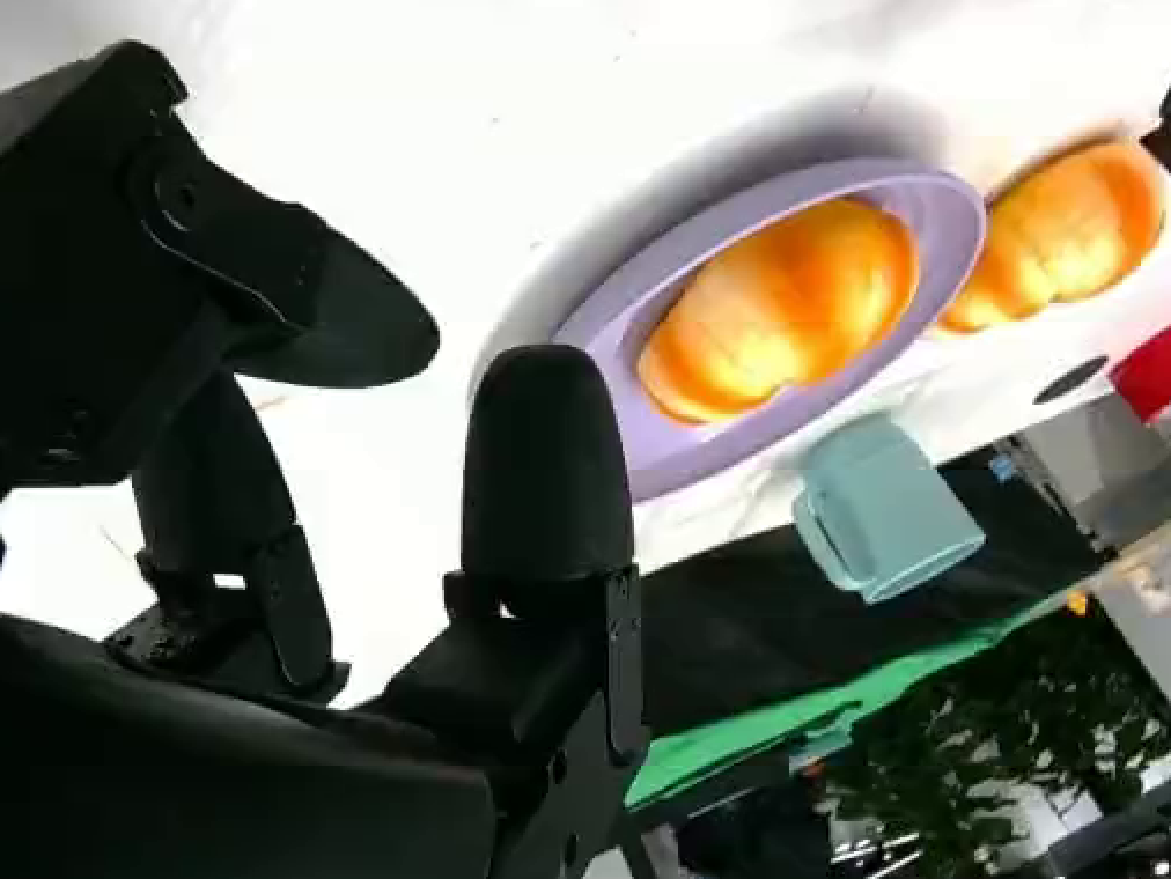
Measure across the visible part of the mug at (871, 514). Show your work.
Actual span ≈ 9.0 cm
Edges: (812, 560), (934, 468)
Span in pixels = √((934 − 812)² + (560 − 468)²) = 153 px
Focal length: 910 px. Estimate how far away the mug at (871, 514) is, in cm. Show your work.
Distance from the camera = focal length × actual span ÷ span in pixels = 910 × 9.0 ÷ 153 = 53.5 cm
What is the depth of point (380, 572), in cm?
42.5
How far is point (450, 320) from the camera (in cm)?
27.3
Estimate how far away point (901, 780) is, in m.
4.023
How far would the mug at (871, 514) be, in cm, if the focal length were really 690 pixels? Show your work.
Distance from the camera = focal length × actual span ÷ span in pixels = 690 × 9.0 ÷ 153 = 40.6 cm
